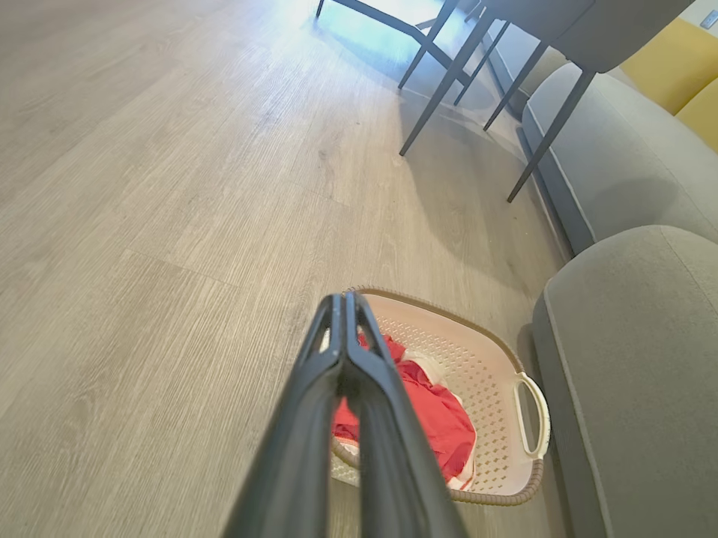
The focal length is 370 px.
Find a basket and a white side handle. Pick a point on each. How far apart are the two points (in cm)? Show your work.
Basket: pixel (473, 355), depth ≈ 55.7 cm
White side handle: pixel (523, 379), depth ≈ 49.8 cm
Gap across the image ≈ 5.3 cm
Depth gap = 55.7 - 49.8 = 5.9 cm
Total distance = √(gap across the image² + depth gap²) = √(5.3² + 5.9²) = 7.9 cm
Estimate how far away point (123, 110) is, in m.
0.76
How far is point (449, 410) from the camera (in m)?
0.53
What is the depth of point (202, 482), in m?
0.41
